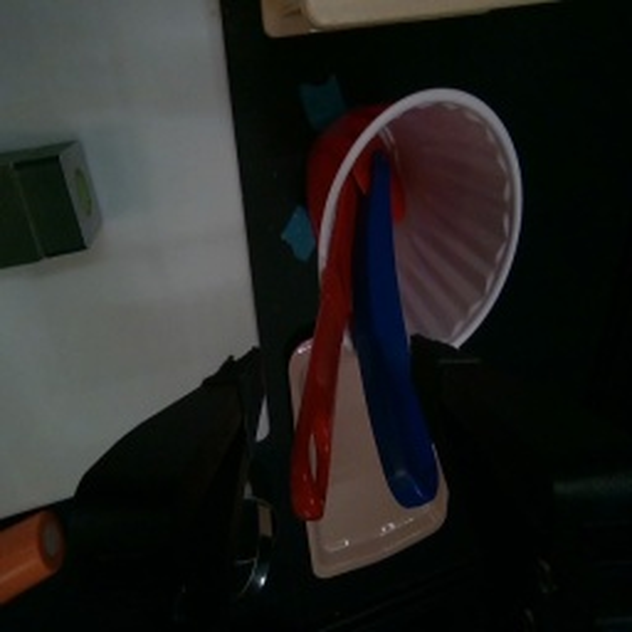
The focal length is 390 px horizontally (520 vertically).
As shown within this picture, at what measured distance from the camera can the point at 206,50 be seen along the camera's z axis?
8.97 inches

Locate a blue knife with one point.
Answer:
[388,346]

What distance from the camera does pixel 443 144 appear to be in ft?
0.729

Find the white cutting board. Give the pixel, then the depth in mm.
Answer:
(124, 346), 276 mm

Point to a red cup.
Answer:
[329, 156]

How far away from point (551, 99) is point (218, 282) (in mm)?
281

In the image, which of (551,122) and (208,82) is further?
(551,122)

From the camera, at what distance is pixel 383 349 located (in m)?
0.183

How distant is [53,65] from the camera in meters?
0.210

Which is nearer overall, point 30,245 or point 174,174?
point 30,245

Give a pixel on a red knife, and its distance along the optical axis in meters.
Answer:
[324,359], 0.152 meters

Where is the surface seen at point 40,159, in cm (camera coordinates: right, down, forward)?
(-14.1, -6.0, 19.4)

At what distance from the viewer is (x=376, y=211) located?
0.719 feet

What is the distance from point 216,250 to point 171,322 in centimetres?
5.2

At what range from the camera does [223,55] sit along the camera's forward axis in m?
0.231

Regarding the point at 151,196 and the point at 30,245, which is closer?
the point at 30,245

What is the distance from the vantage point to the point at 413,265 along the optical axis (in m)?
0.260

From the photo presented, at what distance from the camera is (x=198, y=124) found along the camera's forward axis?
0.241 m

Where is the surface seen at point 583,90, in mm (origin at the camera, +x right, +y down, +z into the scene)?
(215, -137, 309)

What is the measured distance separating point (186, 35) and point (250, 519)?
284 mm

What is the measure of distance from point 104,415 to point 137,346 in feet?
0.169
